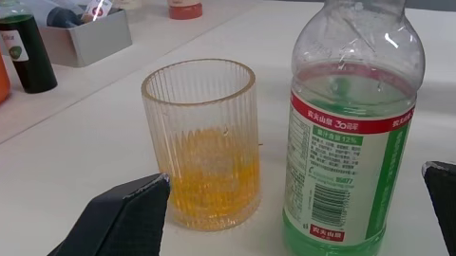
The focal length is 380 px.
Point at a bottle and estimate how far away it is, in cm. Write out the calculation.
Location: (359, 61)
Edges: (291, 90), (416, 97)
Span in the image = √((416 − 291)² + (97 − 90)²) = 125 px
Actual span ≈ 5.6 cm
Distance from the camera = focal length × actual span ÷ span in the image = 380 × 5.6 ÷ 125 = 17.0 cm
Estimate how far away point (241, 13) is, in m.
0.702
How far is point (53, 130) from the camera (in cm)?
36.4
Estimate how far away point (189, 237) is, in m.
0.240
